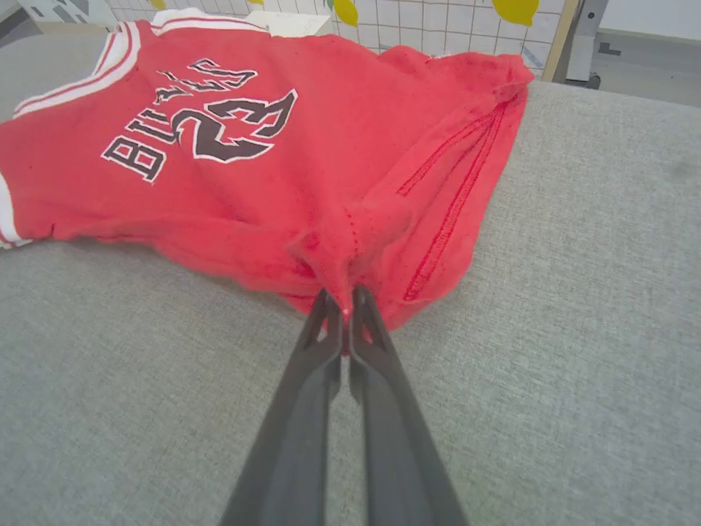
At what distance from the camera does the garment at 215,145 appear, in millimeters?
237 millimetres.

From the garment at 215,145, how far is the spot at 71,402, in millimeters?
170 millimetres.

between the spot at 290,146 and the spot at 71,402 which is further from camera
The spot at 290,146.

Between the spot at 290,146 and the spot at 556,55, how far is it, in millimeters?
688 millimetres.

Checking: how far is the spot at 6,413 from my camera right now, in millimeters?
174 millimetres.

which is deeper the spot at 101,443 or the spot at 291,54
The spot at 291,54.

